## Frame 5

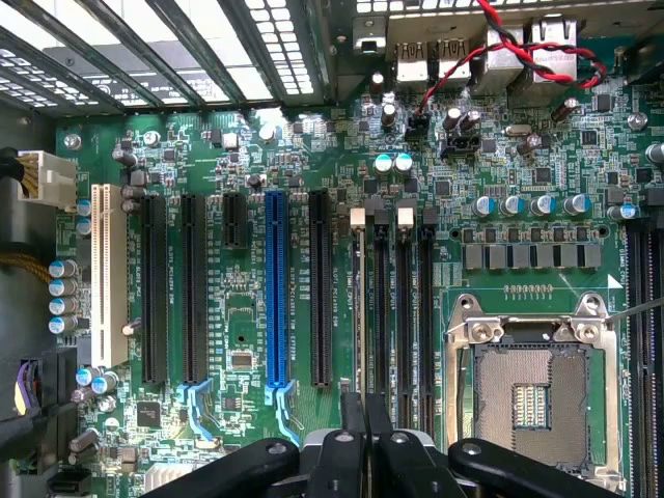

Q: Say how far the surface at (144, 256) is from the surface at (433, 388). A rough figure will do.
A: Just about 15 cm.
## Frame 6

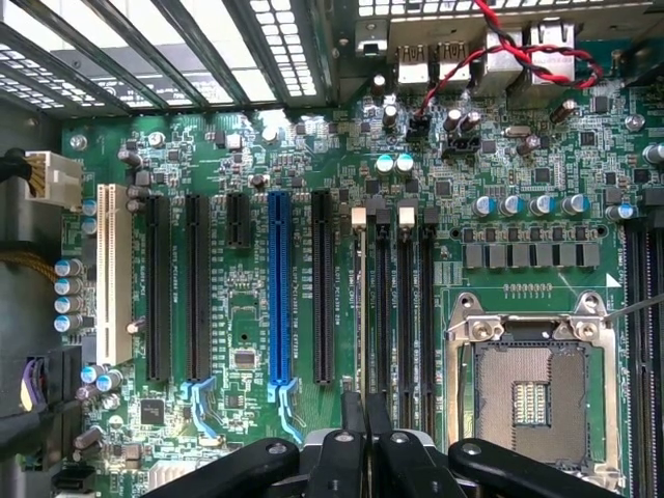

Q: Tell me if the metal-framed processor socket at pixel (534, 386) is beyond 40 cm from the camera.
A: nope
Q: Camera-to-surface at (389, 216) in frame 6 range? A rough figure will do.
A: Roughly 18 cm from the viewpoint.
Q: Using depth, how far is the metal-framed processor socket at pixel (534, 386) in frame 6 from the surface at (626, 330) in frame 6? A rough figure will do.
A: Straight line: 5 cm.
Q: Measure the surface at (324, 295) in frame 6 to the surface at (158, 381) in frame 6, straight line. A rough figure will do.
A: ~9 cm
